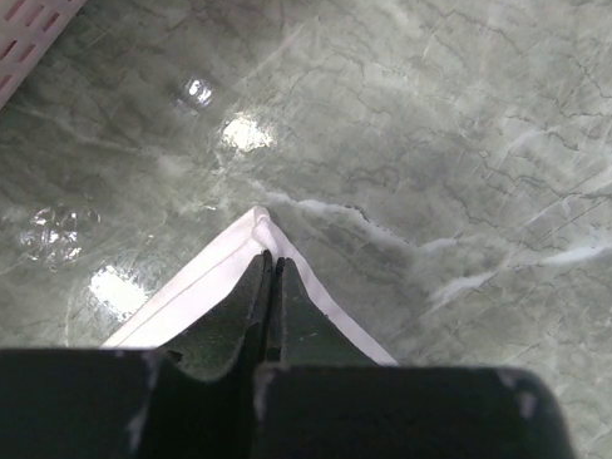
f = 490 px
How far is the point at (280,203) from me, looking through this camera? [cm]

16 cm

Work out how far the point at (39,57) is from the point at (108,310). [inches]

3 in

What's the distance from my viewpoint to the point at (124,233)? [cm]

16 cm

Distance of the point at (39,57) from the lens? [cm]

14 cm

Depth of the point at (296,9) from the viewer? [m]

0.15 m

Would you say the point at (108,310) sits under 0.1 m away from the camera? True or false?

False

